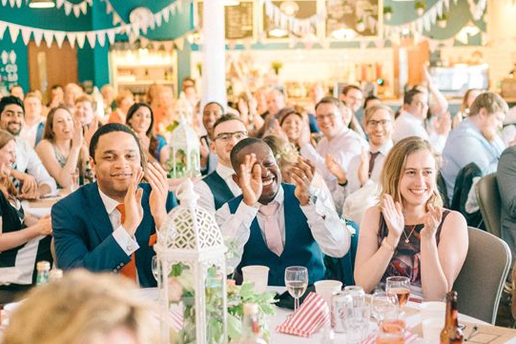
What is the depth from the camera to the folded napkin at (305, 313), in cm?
231.5
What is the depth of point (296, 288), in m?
2.406
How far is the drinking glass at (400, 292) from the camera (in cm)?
239.1
